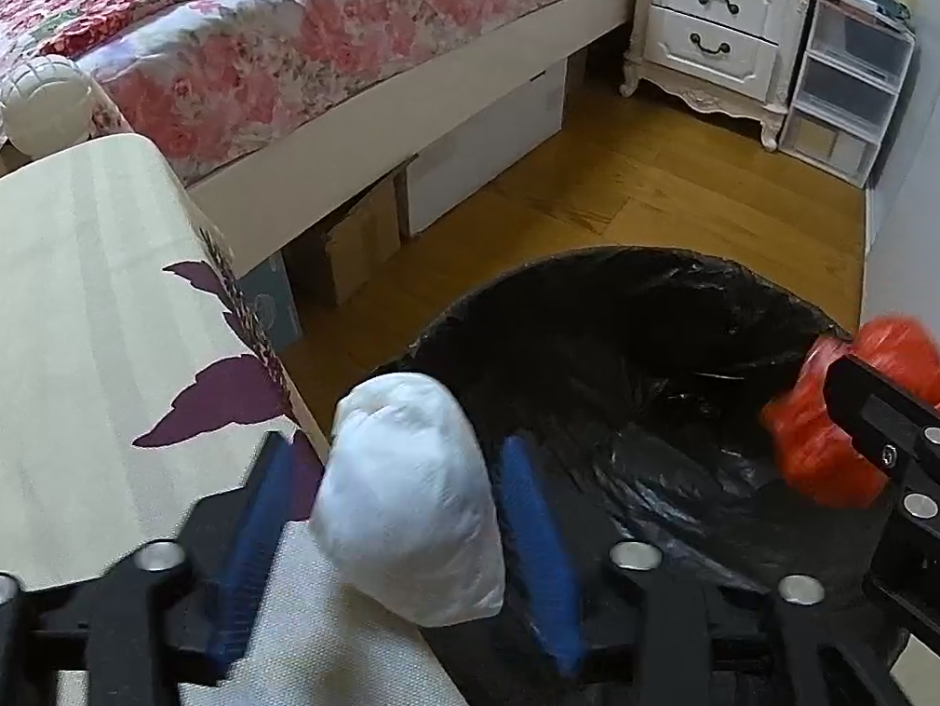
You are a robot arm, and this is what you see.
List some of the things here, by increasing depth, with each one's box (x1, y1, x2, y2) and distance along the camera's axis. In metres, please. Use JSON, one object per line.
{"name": "cardboard box", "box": [238, 252, 302, 353], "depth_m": 0.884}
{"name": "cardboard box", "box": [285, 174, 400, 305], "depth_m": 0.973}
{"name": "white storage box", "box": [400, 61, 568, 237], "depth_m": 1.182}
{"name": "white storage box", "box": [780, 106, 880, 187], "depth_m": 1.288}

